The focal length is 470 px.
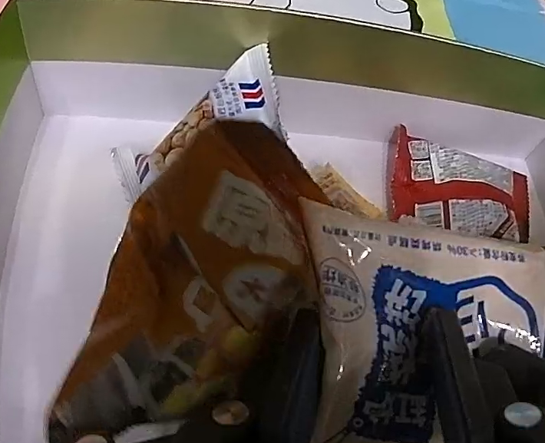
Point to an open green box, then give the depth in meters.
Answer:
(304, 24), 0.167 meters

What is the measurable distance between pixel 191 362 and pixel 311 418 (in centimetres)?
3.1

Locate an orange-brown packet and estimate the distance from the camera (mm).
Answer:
(196, 289), 109 mm

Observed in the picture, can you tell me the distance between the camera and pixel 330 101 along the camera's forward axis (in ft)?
0.666

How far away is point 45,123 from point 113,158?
4.0 cm

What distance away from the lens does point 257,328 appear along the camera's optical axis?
10.6cm

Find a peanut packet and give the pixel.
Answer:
(218, 130)

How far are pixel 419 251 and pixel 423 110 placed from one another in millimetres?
111

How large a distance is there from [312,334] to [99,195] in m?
0.128

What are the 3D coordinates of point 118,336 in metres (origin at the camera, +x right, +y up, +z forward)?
(-0.040, -0.028, 0.113)

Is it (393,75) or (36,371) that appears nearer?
(36,371)

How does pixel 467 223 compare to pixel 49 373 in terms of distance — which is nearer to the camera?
pixel 49 373

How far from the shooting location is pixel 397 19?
0.285 m

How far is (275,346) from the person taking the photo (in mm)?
106

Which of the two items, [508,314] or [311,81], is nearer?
[508,314]

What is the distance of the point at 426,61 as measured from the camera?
18.1 cm

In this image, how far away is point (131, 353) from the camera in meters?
0.108

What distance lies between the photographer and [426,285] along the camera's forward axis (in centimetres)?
11.7

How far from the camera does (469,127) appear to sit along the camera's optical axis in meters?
0.217

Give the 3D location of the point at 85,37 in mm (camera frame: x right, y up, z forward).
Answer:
(-77, 70, 167)
